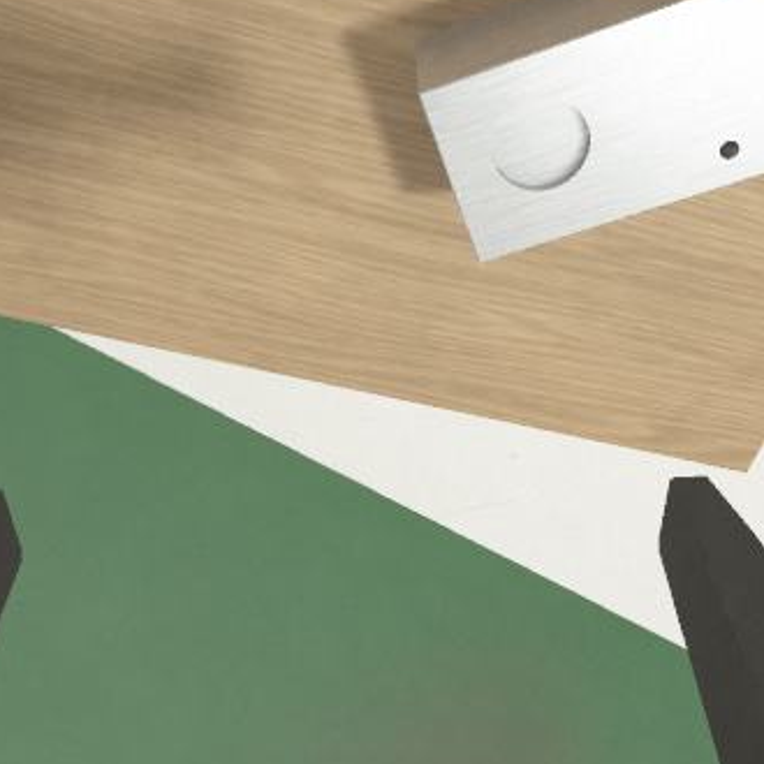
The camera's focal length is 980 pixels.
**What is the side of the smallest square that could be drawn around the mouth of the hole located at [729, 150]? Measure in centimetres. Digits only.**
0.5

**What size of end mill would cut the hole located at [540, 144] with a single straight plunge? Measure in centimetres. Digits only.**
2.7

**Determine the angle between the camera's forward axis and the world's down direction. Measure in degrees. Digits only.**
35

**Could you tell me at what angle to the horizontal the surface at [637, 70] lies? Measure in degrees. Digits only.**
0

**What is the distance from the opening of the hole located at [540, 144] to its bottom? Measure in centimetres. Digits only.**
0.4

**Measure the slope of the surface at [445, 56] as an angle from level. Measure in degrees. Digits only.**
90

